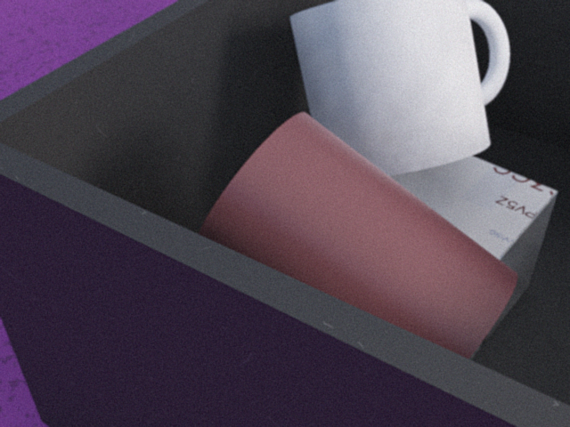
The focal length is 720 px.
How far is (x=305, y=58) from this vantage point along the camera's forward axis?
33.6 centimetres

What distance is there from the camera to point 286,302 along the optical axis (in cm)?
18.9

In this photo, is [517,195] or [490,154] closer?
[517,195]

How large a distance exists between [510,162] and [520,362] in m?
0.18

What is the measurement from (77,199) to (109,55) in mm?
92

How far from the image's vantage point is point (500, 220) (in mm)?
356

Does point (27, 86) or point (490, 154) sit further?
point (490, 154)

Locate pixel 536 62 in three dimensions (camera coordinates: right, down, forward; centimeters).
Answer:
(17.6, -10.5, 50.2)

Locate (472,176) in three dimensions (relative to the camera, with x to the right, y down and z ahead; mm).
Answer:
(100, -20, 383)

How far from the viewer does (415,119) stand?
0.32 meters

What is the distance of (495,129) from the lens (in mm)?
546

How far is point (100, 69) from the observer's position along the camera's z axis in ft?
0.94

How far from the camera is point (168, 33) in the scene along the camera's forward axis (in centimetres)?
31.5

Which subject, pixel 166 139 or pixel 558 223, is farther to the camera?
pixel 558 223

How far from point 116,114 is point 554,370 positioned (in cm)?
25.6

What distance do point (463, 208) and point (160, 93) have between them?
0.16m

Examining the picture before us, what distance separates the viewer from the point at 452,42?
1.039 feet
